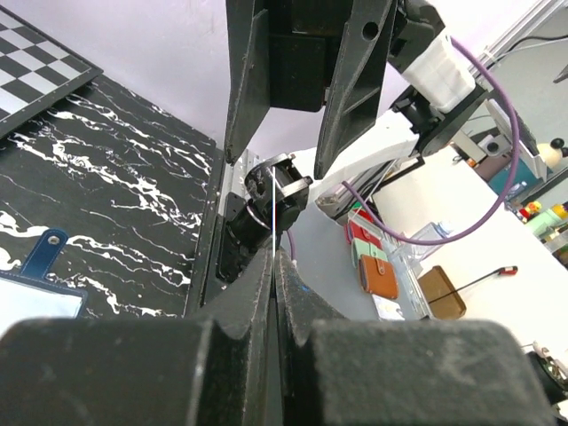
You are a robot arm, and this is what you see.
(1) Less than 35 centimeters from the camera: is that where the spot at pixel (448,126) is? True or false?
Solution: False
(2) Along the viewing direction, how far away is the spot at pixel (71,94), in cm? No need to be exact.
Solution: Approx. 53 centimeters
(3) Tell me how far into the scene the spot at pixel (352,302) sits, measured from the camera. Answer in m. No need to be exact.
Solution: Approx. 0.64 meters
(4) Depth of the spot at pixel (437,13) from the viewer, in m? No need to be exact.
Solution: Approx. 0.31 meters
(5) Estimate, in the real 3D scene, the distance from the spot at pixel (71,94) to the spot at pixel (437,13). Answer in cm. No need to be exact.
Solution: Approx. 52 centimeters
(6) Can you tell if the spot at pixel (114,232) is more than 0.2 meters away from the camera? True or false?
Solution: True
